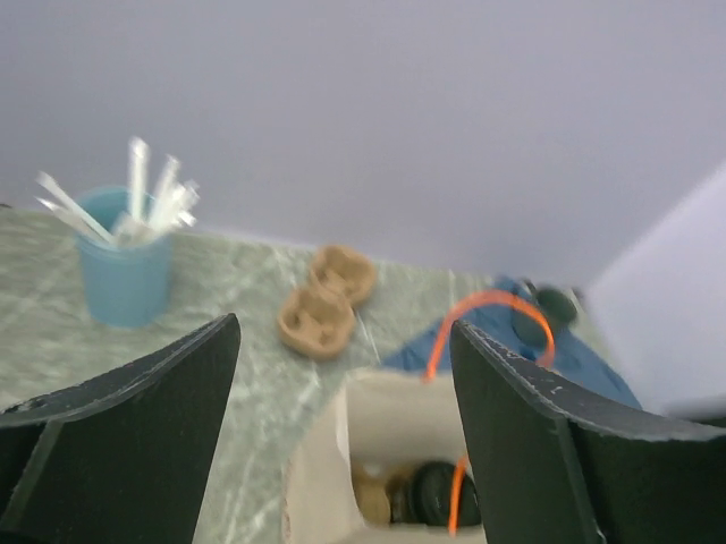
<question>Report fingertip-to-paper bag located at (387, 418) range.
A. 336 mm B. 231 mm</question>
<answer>A. 336 mm</answer>
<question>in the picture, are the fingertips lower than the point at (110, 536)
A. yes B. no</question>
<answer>B. no</answer>
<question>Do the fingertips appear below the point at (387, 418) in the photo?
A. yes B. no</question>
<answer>B. no</answer>
